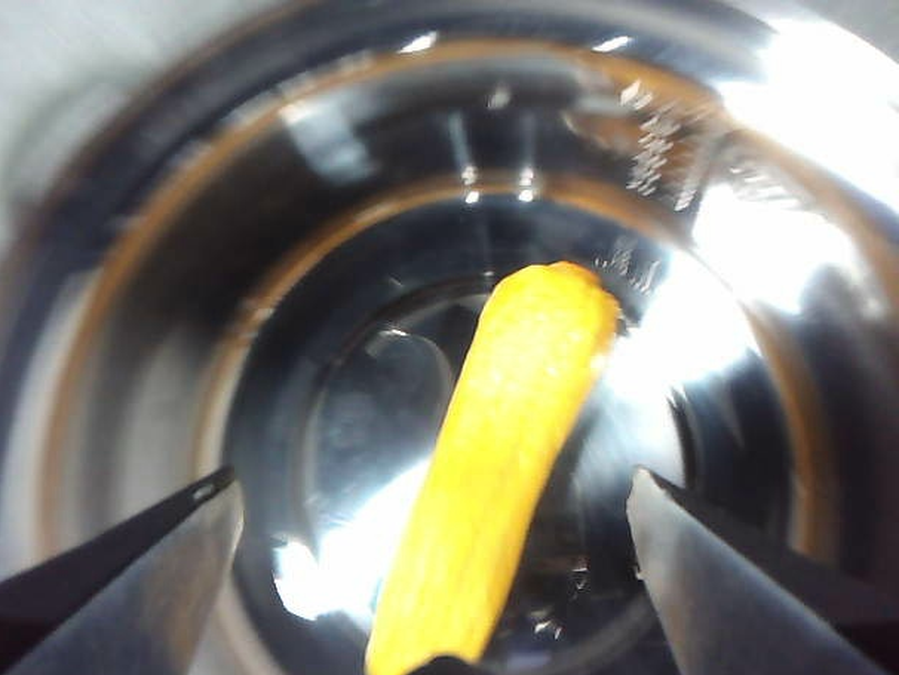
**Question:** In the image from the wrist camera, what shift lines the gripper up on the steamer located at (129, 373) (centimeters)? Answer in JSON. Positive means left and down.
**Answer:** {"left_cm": 8.3, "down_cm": -0.2}

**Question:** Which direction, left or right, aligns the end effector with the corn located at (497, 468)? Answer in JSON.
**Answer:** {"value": "right"}

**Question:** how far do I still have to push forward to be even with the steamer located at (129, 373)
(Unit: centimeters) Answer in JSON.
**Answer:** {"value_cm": 5.3}

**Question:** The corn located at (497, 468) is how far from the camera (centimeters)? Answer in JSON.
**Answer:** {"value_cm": 17.2}

